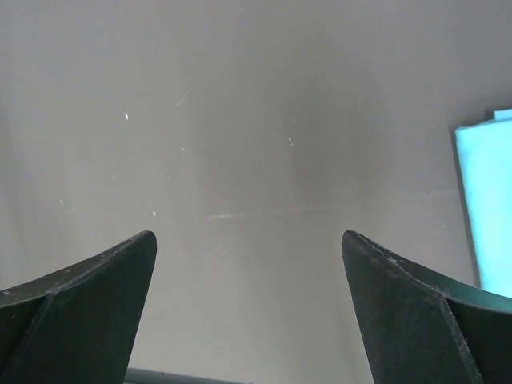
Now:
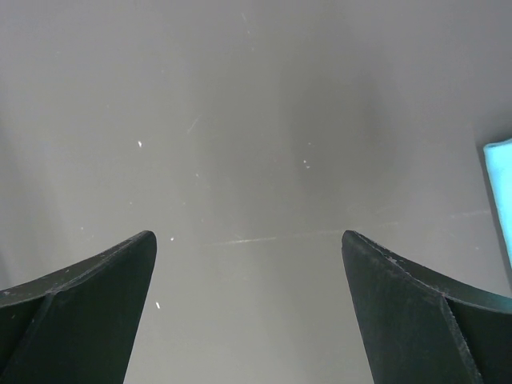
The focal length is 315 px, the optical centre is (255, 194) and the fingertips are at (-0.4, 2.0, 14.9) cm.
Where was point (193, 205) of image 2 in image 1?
[176, 179]
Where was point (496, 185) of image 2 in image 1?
[464, 165]
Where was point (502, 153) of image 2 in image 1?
[471, 135]
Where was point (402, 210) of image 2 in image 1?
[377, 188]
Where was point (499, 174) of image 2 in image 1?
[468, 155]
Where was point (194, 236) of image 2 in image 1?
[176, 210]
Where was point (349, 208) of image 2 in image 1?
[328, 185]
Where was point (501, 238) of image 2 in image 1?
[466, 215]
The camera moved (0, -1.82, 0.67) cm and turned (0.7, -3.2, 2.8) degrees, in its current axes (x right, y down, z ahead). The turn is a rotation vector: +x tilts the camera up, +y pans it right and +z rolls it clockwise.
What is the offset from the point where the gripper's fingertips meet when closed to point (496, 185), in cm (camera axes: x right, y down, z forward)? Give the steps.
In image 1: (464, 165)
Lens distortion: small
Without the rotation = (464, 165) rotated by (-0.7, 3.2, -2.8) degrees = (488, 157)
Parallax in y = 157 - 185 = -28 px
Pixels from centre = 157 - 194 = -37 px
Depth = (focal length * move down - pixels from centre * move ahead) / parallax = (315 * (-1.82) - (-37) * 0.67) / (-28) = (-573.3 - (-24.79)) / (-28) = -548.51 / (-28) = 19.6 cm
Right of the camera ≈ 15.2 cm
Down from the camera ≈ -0.6 cm
From the fingertips = (right, down, depth) - fingertips = (15.2, -0.6, 19.6) - (-0.4, 2.0, 14.9) = (15.6, -2.6, 4.7) cm
Between the fingers? no
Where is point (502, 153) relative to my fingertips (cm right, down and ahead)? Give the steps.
In image 1: (471, 135)
Lens distortion: small
Without the rotation = (471, 135) rotated by (-0.7, 3.2, -2.8) degrees = (494, 125)
Parallax in y = 125 - 153 = -28 px
Pixels from centre = 125 - 194 = -69 px
Depth = (focal length * move down - pixels from centre * move ahead) / parallax = (315 * (-1.82) - (-69) * 0.67) / (-28) = (-573.3 - (-46.23)) / (-28) = -527.07 / (-28) = 18.8 cm
Right of the camera ≈ 15.0 cm
Down from the camera ≈ -2.5 cm
From the fingertips = (right, down, depth) - fingertips = (15.0, -2.5, 18.8) - (-0.4, 2.0, 14.9) = (15.4, -4.5, 3.9) cm
Between the fingers? no
